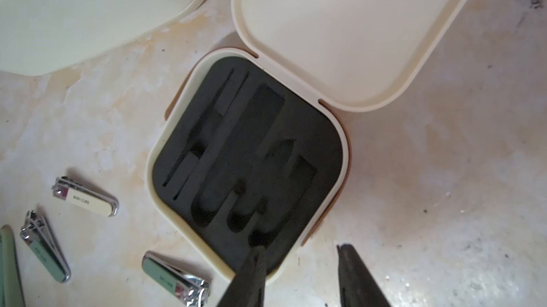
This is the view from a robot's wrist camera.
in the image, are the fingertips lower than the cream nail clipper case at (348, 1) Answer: yes
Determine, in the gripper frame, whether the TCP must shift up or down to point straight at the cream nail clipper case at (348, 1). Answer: up
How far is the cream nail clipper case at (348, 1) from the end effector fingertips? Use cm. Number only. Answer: 13.5
